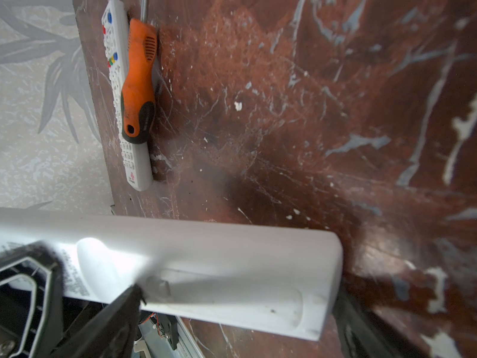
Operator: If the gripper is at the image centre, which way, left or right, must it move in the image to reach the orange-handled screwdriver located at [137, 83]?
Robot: Left.
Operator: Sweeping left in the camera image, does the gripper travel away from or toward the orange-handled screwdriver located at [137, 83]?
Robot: Toward.
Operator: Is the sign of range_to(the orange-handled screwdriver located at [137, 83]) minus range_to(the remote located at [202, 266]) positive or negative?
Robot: Positive.
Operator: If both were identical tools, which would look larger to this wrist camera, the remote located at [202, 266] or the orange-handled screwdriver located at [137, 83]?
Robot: The remote.
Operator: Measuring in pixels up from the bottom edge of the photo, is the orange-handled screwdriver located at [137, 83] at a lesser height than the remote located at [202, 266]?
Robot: No.
